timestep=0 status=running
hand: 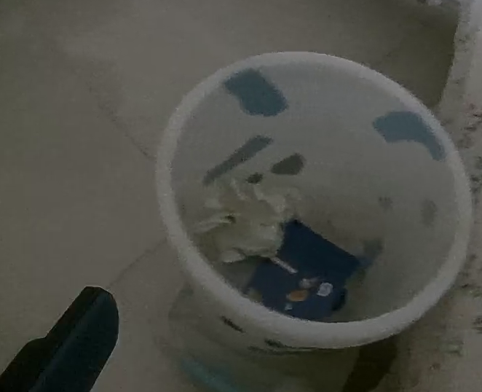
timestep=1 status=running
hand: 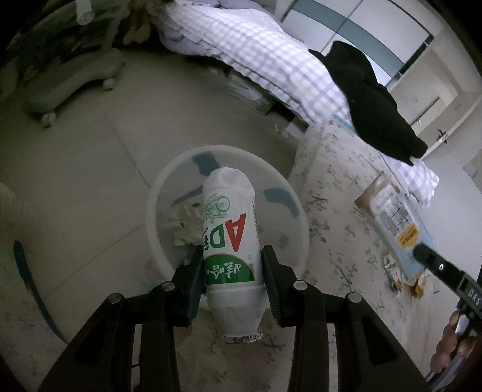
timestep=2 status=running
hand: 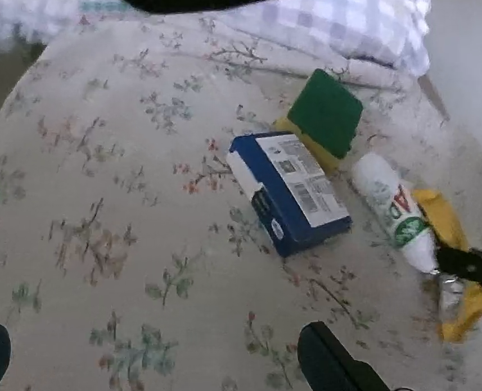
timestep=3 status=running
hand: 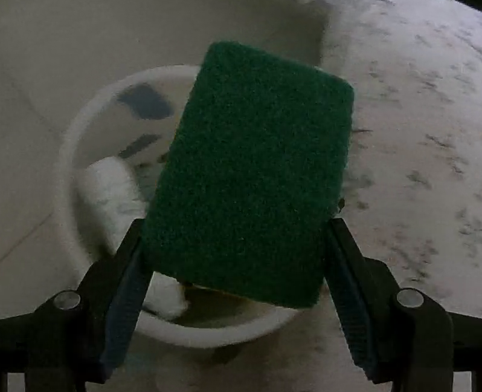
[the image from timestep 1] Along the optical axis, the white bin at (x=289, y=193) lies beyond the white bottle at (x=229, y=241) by 12cm.
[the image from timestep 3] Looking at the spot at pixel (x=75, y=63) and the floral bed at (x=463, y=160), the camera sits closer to the floral bed at (x=463, y=160).
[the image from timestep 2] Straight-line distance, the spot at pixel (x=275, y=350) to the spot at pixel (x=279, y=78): 27cm.
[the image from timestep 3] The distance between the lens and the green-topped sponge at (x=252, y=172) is 11cm.
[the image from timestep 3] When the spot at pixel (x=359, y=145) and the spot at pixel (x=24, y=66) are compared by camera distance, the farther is the spot at pixel (x=24, y=66).
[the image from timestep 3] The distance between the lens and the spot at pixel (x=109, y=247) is 22cm.
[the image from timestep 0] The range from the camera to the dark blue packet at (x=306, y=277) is 35cm.
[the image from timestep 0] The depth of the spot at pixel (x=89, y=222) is 52cm.
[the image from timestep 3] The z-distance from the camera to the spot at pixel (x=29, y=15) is 53cm.
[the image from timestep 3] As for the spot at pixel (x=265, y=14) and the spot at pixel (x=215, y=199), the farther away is the spot at pixel (x=265, y=14).
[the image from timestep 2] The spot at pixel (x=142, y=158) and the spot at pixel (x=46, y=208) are 7cm apart.
